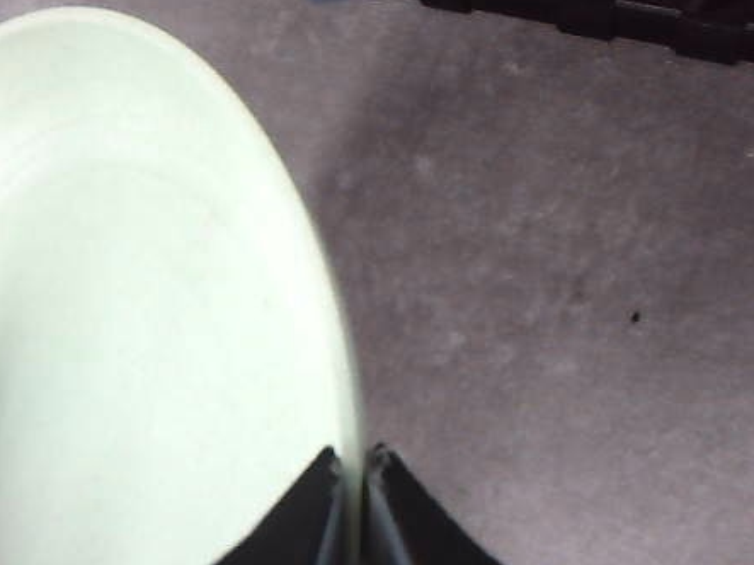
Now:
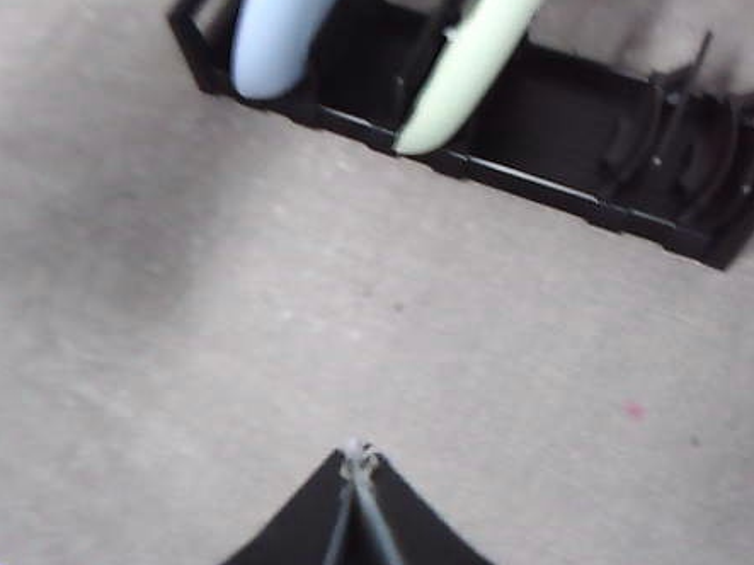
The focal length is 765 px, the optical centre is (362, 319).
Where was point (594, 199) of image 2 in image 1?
out of view
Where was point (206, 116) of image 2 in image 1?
[299, 21]
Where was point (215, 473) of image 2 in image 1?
out of view
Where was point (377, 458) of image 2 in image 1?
on the gripper
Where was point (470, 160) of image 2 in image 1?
[752, 32]
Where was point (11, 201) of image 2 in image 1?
hidden
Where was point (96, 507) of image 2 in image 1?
out of view
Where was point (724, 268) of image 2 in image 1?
out of view
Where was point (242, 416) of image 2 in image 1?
hidden
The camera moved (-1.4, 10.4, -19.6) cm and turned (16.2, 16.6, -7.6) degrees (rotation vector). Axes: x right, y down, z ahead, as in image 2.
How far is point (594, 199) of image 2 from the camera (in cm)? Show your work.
Same point in image 1: out of view, so can't triangulate
Depth ~ 50.1 cm
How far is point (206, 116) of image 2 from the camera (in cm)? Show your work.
Same point in image 1: (299, 21)
Lens distortion: small
Without the rotation = (299, 21) rotated by (-16.2, -16.6, 7.6) degrees = (102, 221)
Parallax in y = 221 - 116 = 105 px
Pixels from centre = 221 - 319 = -98 px
Depth = (focal length * move down - pixels from centre * move ahead) / parallax = (765 * 10.4 - (-98) * (-19.6)) / 105 = (7956 - 1920.8) / 105 = 6035.2 / 105 = 57.5 cm
